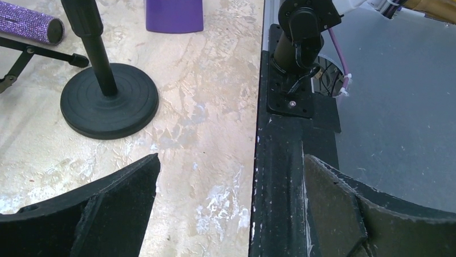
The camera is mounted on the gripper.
How far is the round-based stand at (105, 117) from the end of the gripper fingers?
=> I estimate 0.204 m.
